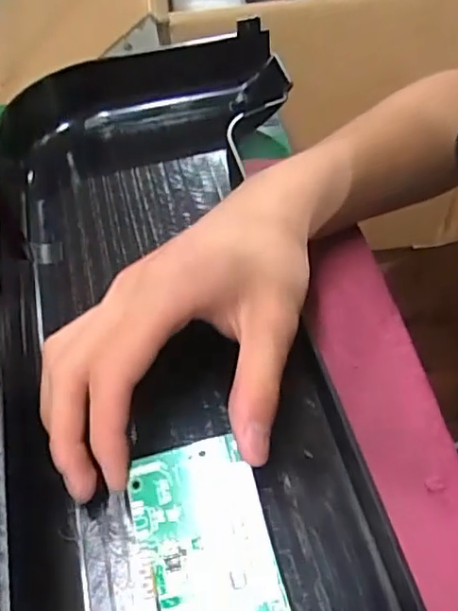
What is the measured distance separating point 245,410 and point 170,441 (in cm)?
5.7

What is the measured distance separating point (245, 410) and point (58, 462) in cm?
7.7

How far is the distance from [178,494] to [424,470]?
108mm

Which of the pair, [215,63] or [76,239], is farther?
[215,63]

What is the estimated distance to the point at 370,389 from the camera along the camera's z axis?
287 mm

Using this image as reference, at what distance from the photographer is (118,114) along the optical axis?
410 millimetres

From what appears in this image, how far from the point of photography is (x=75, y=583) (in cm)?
23.6

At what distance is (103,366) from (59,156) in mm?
209

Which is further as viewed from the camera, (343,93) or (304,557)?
(343,93)

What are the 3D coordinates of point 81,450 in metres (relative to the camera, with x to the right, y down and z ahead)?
(-0.059, 0.058, 0.239)

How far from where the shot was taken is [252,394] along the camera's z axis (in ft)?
0.773

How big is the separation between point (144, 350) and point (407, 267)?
1.735ft

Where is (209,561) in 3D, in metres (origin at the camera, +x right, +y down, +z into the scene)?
(-0.007, 0.093, 0.216)

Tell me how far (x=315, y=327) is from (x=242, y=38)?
0.698ft

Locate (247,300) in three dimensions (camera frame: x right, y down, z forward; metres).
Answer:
(0.007, -0.002, 0.244)

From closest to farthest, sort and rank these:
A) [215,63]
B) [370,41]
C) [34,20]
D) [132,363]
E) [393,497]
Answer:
[132,363], [393,497], [215,63], [370,41], [34,20]

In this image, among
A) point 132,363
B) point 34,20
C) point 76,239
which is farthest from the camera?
point 34,20

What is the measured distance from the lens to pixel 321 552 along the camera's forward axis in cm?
23.8

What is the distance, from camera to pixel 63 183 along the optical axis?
0.387 meters

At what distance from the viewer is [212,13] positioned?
0.452m

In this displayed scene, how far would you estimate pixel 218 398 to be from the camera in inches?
11.11

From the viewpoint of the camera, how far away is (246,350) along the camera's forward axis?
0.241 m
